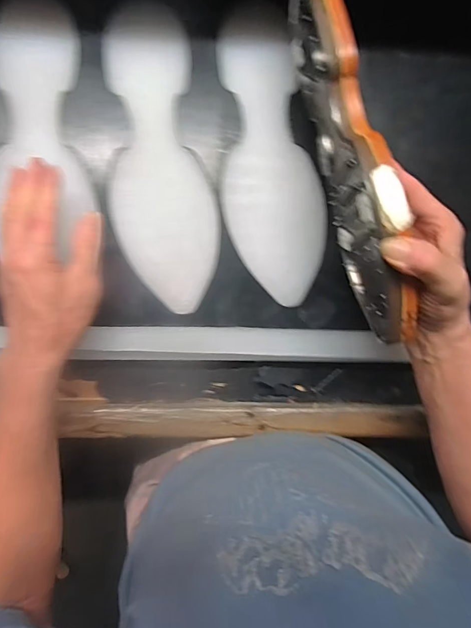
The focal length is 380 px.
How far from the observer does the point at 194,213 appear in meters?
0.366

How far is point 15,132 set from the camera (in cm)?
33.1

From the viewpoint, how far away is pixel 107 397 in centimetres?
40.7

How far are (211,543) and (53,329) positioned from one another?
0.191 m

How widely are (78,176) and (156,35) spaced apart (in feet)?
0.505

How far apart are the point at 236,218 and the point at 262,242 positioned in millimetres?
35

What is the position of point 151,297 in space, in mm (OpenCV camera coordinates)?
(-82, -16, 364)

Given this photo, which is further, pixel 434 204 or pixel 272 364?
pixel 272 364

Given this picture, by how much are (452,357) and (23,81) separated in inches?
17.77

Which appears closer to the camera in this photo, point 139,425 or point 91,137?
point 91,137

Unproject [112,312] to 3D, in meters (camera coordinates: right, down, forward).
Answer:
(-0.119, -0.002, 0.358)

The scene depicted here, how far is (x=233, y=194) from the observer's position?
0.369 meters

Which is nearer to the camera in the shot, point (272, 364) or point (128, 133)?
point (128, 133)

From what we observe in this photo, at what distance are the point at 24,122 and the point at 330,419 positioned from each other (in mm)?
426

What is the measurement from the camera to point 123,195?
35.3cm

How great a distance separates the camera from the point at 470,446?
346mm

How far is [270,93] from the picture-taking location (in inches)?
14.61

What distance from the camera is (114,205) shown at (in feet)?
1.153

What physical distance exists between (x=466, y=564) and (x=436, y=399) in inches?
5.60

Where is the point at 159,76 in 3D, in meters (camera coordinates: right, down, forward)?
(-0.074, -0.227, 0.351)

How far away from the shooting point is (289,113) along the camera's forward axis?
1.244 feet
